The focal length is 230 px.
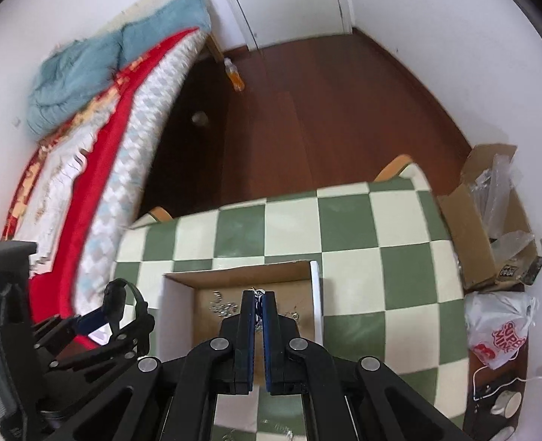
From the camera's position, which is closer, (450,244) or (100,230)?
(450,244)

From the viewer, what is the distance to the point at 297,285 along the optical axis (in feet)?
0.903

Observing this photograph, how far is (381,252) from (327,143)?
77.1 centimetres

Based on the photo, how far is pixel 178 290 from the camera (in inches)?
10.62

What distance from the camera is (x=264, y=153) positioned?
3.270 ft

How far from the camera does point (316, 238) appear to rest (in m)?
0.298

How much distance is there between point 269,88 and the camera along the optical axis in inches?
48.97

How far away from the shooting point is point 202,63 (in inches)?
69.01

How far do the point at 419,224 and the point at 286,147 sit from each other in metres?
0.789

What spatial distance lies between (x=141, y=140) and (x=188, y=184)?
461mm

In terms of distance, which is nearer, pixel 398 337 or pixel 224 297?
pixel 398 337

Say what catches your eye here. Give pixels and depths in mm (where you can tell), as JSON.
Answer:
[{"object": "open carton", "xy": [485, 215]}, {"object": "box", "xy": [240, 280], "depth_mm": 268}, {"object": "bottle", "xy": [235, 74], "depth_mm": 1219}, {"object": "plastic bag", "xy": [500, 332]}]

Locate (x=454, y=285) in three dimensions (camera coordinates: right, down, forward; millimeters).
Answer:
(237, 76, 220)

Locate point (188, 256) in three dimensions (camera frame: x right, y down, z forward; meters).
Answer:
(-0.126, 0.054, 0.336)

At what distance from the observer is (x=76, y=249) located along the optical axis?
1.211ft

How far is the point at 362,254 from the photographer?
0.273 metres

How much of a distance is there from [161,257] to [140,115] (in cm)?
54.2
